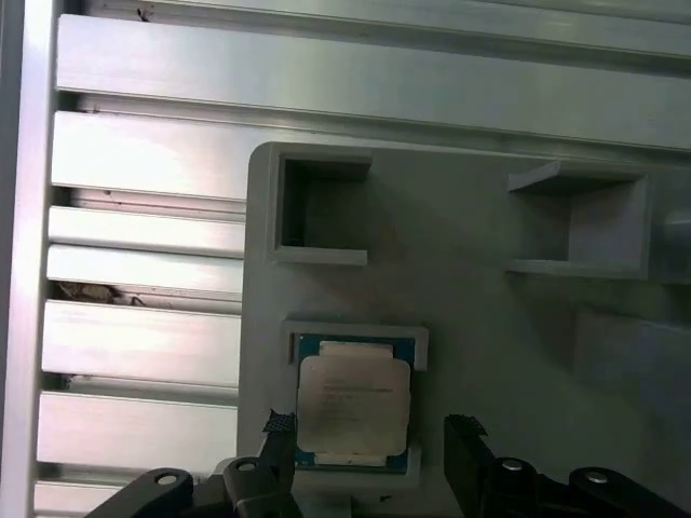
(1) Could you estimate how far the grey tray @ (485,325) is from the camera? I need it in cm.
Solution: Around 17.9 centimetres.
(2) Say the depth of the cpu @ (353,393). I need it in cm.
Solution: Around 16.4 centimetres.
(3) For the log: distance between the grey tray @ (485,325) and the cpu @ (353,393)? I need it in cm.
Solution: Around 6.2 centimetres.
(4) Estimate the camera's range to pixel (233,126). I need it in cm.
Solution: Around 17.9 centimetres.
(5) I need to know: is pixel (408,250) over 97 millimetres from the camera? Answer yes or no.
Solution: Yes.
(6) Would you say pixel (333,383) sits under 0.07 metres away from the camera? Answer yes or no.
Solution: No.
